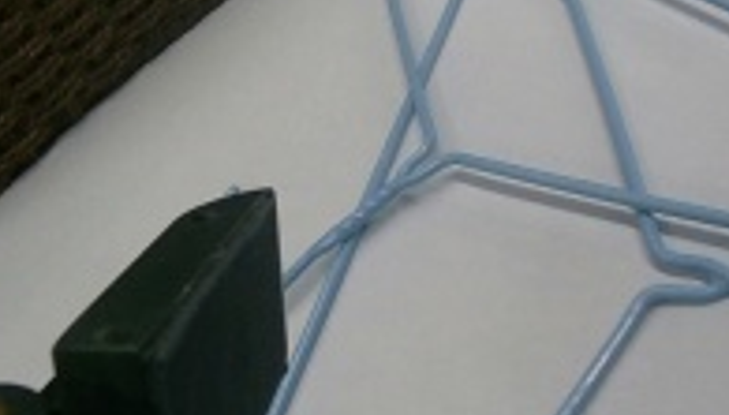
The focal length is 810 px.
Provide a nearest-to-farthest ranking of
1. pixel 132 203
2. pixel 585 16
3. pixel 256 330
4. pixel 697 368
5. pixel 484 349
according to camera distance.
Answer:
1. pixel 256 330
2. pixel 697 368
3. pixel 484 349
4. pixel 585 16
5. pixel 132 203

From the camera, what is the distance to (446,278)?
9.50 inches

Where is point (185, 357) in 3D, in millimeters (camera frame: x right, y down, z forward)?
(-16, 13, 75)

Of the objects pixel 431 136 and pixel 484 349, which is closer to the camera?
pixel 484 349

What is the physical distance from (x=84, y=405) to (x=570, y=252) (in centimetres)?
17.5

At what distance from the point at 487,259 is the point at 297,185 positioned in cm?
8.7

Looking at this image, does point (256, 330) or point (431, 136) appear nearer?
point (256, 330)

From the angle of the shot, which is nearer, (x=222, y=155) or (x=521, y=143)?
(x=521, y=143)

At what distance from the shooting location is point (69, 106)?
377mm

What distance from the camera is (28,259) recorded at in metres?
0.340

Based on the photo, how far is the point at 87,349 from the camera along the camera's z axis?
7.2 cm

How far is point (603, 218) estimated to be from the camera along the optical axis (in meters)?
0.228

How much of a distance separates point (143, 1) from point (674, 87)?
0.241 metres

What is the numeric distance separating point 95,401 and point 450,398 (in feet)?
0.507

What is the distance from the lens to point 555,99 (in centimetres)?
26.5

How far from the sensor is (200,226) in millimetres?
95

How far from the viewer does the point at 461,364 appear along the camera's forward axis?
0.220 metres

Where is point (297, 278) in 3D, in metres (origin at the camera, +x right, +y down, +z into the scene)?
(-0.021, 0.023, 0.266)

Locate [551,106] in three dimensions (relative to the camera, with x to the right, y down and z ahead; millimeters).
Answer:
(62, -34, 265)

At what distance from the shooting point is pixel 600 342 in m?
0.205

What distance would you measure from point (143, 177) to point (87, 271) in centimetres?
4.4

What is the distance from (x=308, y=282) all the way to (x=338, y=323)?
2.2 cm

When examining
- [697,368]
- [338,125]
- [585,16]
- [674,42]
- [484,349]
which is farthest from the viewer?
[338,125]
